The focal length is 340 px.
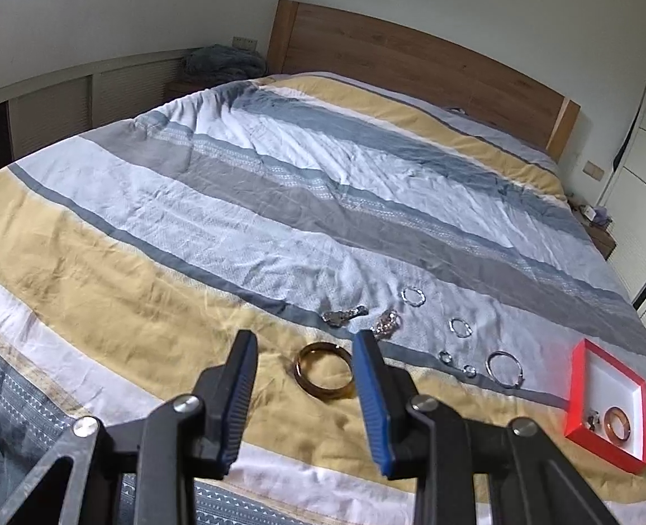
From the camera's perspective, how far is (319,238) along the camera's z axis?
1.912 ft

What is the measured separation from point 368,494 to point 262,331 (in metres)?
0.225

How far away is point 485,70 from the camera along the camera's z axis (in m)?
1.540

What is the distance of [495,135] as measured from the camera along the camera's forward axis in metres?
1.519

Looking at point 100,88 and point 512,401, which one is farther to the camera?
point 100,88

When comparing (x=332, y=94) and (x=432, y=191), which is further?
(x=332, y=94)

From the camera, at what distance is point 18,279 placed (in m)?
0.320

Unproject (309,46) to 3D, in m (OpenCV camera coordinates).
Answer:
(-0.062, -1.243, 1.699)

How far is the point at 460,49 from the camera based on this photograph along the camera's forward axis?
152.1 cm

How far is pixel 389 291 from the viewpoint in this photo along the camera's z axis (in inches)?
20.65

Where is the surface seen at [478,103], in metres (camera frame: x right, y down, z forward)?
(0.890, -0.886, 1.652)

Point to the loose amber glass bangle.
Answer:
(326, 369)

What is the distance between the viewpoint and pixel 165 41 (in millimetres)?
1432

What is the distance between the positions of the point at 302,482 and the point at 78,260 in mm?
397

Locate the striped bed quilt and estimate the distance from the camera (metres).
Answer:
(210,209), 0.571 metres

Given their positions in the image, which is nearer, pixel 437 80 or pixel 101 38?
pixel 101 38

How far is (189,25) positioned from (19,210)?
1736 mm

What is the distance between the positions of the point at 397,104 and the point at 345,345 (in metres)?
1.368

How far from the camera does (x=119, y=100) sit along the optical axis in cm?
135.6
